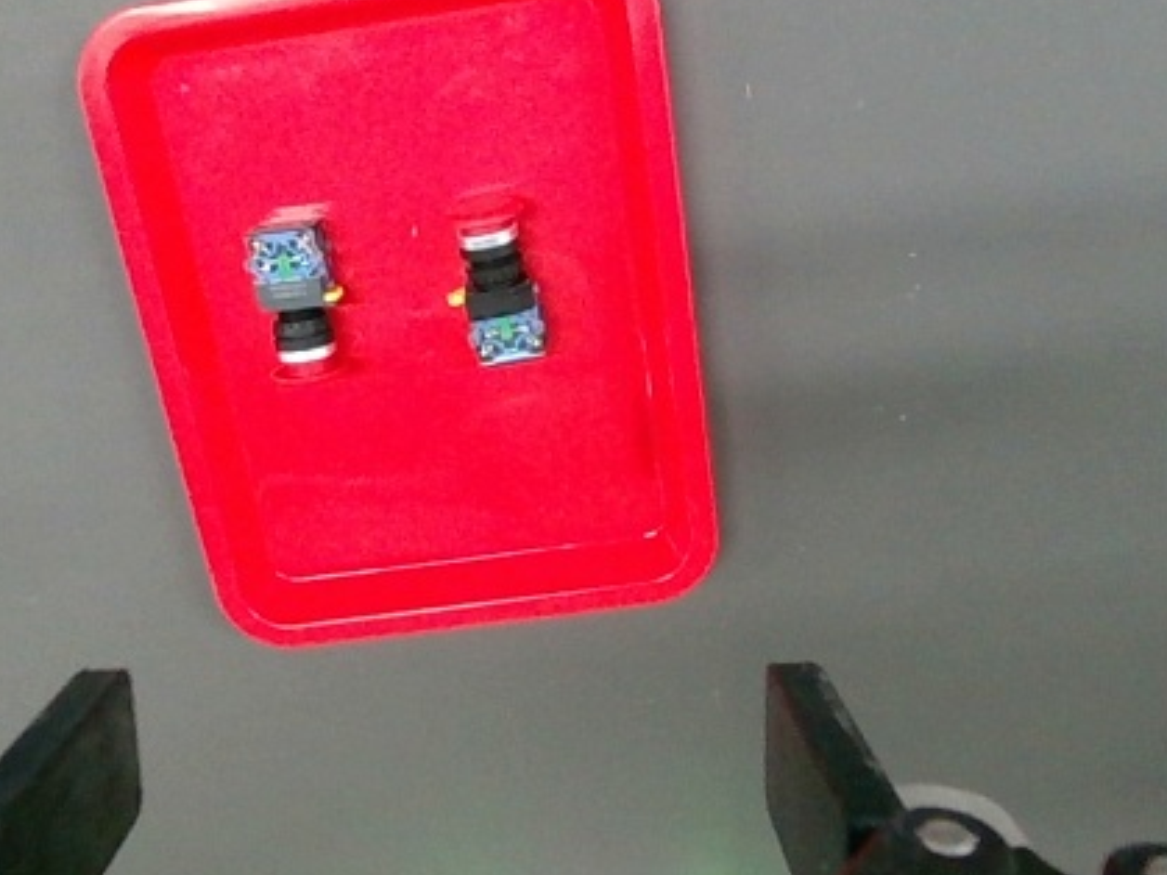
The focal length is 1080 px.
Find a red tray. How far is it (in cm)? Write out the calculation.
Location: (433, 489)
Edge pixels: (145, 335), (688, 258)
Size in pixels = sqrt((688 - 145)^2 + (335 - 258)^2) = 548 px
Real size ≈ 26.7 cm
Depth = focal length * real size / size in pixels = 1080 * 26.7 / 548 = 52.6 cm
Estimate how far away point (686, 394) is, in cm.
53.5
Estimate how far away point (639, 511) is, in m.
0.578
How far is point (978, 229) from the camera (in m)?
0.530
